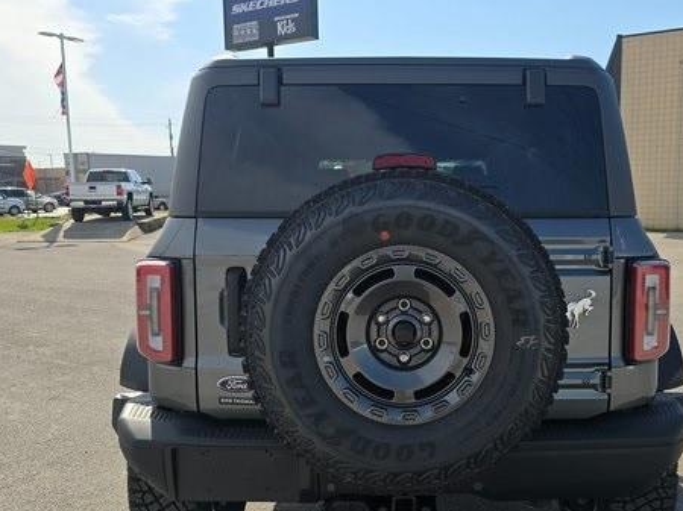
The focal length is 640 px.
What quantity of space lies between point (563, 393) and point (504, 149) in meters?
0.95

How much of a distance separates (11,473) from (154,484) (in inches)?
82.1

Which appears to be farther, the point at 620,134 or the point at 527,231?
the point at 620,134

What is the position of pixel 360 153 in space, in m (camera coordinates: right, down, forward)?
(0.08, -0.40, 2.51)

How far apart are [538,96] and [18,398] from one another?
4.80 meters

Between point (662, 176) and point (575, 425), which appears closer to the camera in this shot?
point (575, 425)

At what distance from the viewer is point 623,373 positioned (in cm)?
226

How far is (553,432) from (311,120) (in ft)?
4.81

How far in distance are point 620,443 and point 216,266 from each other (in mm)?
1540

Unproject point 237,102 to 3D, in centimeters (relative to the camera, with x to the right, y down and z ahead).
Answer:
(-40, -59, 253)

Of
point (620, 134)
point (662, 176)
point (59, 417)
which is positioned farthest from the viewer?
point (662, 176)

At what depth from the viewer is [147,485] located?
268 centimetres

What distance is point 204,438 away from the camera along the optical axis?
7.37 feet

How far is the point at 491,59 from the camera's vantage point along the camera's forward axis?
2466 mm

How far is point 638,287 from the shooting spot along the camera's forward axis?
222 cm

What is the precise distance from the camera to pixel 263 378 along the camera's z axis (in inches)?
78.9

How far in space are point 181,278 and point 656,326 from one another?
67.8 inches

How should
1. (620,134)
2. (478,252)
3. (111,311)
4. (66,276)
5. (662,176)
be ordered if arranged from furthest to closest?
(662,176), (66,276), (111,311), (620,134), (478,252)

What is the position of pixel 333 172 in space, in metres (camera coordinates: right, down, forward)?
(-0.03, -0.32, 2.49)

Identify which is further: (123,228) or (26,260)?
(123,228)

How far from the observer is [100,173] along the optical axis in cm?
2628

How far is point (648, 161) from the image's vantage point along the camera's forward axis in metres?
22.8

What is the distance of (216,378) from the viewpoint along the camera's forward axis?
234 centimetres
